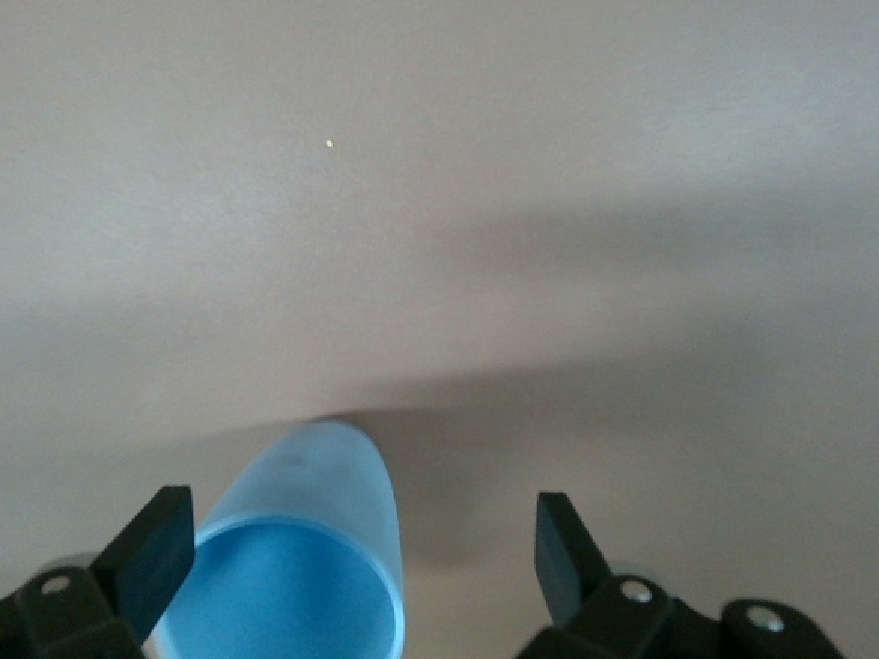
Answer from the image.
What's the approach distance from the fingertips to the light-blue cup located at [315, 554]? Use cm. Return JSON. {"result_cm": 9.2}
Does the light-blue cup located at [315, 554] lie left or right of the jaws? Return JSON. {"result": "left"}
Homework: given the wrist camera view, must the robot's hand move up or down to point directly at the light-blue cup located at [315, 554]? Return JSON. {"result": "down"}
